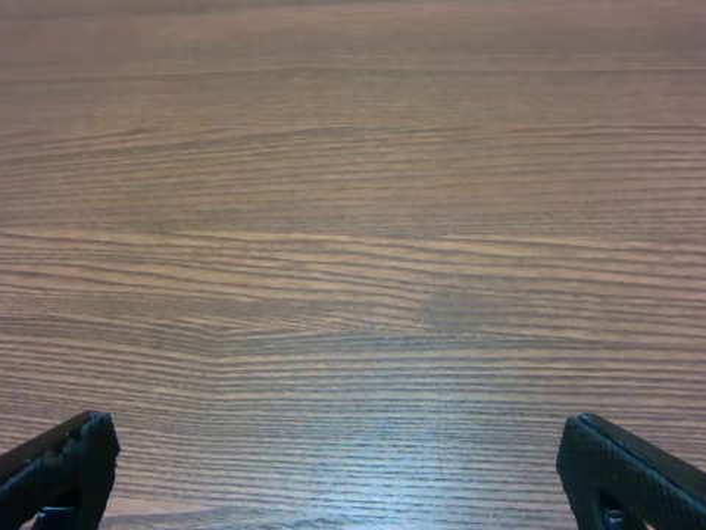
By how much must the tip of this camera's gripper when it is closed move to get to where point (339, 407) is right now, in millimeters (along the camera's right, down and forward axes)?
(-3, 33, 134)

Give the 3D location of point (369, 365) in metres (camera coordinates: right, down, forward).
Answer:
(0.008, 0.051, 0.242)

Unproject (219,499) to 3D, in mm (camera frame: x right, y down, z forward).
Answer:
(-57, 101, 203)

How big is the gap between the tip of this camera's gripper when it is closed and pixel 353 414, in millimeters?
136

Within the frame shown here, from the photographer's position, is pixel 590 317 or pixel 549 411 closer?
pixel 549 411

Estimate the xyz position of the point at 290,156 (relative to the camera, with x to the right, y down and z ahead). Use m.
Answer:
(-0.048, -0.082, 0.362)

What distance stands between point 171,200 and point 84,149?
0.376 feet

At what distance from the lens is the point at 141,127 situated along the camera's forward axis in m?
0.400

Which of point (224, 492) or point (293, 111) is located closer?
point (224, 492)

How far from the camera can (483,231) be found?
0.300 metres

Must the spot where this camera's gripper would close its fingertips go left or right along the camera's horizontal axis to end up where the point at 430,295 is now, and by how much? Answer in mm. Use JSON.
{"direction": "right", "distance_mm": 46}

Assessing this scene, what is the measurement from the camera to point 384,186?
13.10 inches

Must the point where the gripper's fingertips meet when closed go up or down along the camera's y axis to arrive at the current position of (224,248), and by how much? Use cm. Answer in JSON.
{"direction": "up", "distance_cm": 4.5}

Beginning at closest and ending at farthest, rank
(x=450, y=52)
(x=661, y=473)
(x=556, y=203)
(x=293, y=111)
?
(x=661, y=473)
(x=556, y=203)
(x=293, y=111)
(x=450, y=52)

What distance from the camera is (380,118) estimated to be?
0.389m

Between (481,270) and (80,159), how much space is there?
32.0 cm

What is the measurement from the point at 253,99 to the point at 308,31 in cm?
14.0

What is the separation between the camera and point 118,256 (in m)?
0.301

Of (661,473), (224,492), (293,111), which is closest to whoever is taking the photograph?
(661,473)

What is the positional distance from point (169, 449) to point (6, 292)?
161mm

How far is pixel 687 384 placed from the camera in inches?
8.98

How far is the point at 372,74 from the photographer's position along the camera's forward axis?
0.438m

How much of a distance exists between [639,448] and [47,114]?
0.503 m

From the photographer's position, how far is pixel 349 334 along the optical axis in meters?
0.255

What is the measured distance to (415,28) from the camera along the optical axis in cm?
49.6

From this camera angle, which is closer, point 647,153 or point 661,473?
point 661,473

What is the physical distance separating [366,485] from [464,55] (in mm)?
397
